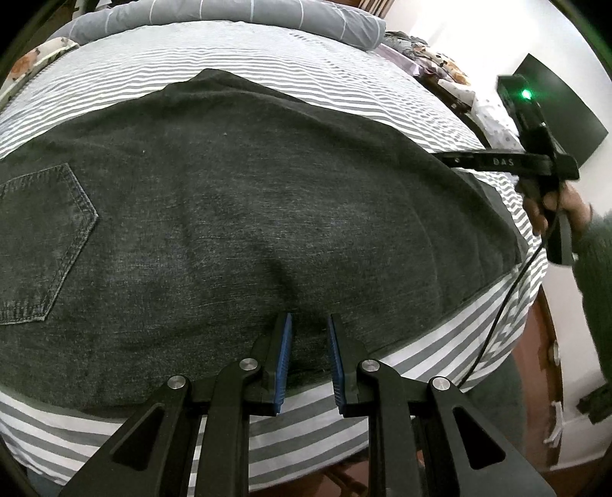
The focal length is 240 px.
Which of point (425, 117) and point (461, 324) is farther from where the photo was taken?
point (425, 117)

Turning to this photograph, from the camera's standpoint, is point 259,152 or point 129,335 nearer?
point 129,335

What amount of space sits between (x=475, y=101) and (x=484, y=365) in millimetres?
1829

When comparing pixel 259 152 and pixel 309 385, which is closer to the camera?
pixel 309 385

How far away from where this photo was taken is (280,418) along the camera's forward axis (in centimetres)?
10.9

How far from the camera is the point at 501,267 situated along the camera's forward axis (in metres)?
0.241

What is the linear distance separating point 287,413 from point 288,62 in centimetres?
45.2

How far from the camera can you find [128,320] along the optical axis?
86mm

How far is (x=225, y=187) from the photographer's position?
0.136 metres

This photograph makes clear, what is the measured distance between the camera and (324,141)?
0.611 ft

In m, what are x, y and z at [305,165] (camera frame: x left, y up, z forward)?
(0.002, 0.071, 0.171)

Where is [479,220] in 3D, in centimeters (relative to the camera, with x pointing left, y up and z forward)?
(-21.5, 4.7, 23.5)

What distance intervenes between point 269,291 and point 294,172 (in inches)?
3.57

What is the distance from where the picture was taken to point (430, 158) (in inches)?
8.23

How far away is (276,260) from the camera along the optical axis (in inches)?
5.07

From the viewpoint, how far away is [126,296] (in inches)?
3.53

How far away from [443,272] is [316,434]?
0.168m

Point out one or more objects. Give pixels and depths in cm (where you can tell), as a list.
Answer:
- grey pillow (244, 19)
- cable (501, 308)
- black screen (565, 126)
- striped bed (290, 64): 28.5 cm
